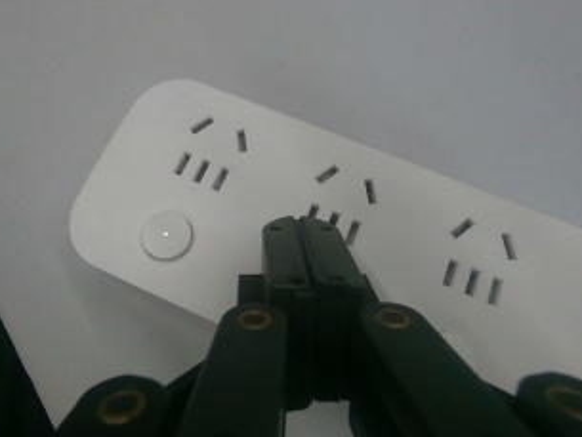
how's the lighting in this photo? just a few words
dim and a bit grey

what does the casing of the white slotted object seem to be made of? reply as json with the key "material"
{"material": "plastic"}

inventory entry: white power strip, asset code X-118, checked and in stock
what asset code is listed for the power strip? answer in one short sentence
the asset code listed is X-118.

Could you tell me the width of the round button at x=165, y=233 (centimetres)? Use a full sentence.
The real width of the round button at x=165, y=233 is roughly 1.4 cm.

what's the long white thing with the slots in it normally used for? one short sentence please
it's used to plug several electrical devices into one power source.

